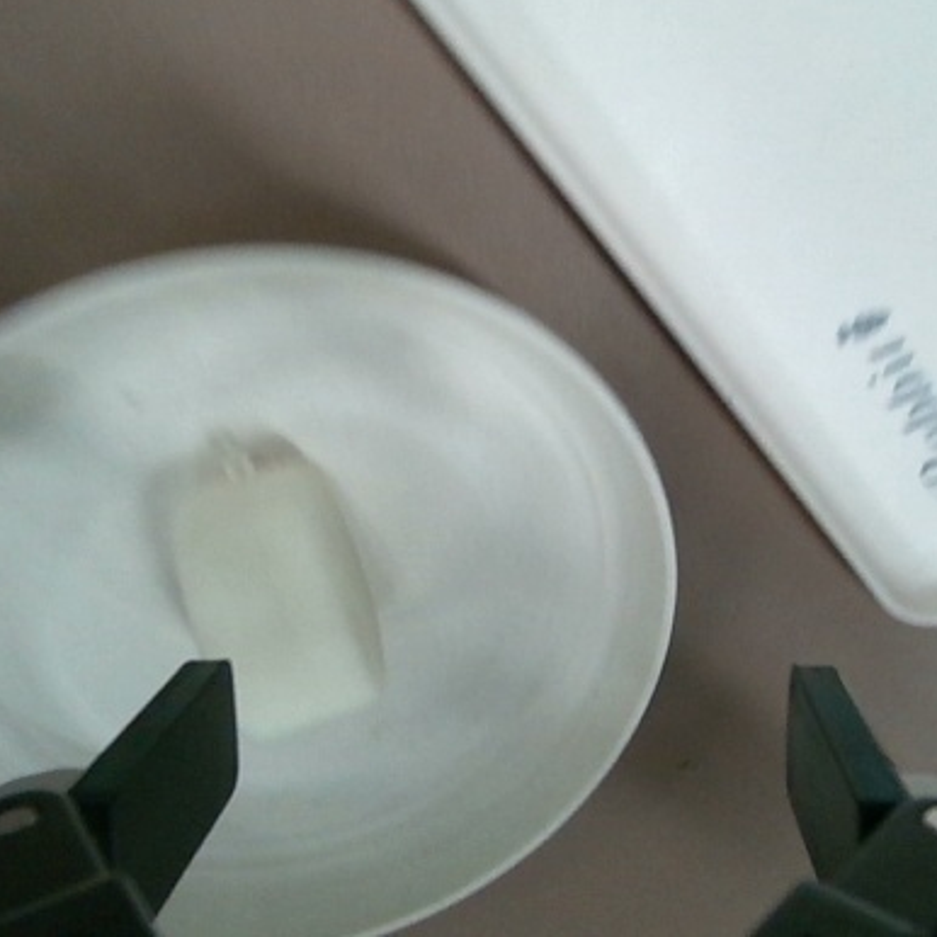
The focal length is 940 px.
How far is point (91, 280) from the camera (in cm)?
20.6
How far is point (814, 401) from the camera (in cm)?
27.2
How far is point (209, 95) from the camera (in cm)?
20.0
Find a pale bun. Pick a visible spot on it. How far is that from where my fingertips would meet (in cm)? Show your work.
Where the fingertips would meet: at (511, 720), depth ≈ 16.4 cm
Pale bun: at (280, 588), depth ≈ 23.6 cm
Ahead = object depth − fingertip depth = 23.6 − 16.4 = 7.2 cm
Right of the fingertips ≈ -6.3 cm
Down from the fingertips ≈ -0.6 cm
Straight-line distance = √(ahead² + right² + down²) = √(7.2² + (-6.3)² + (-0.6)²) = 9.6 cm
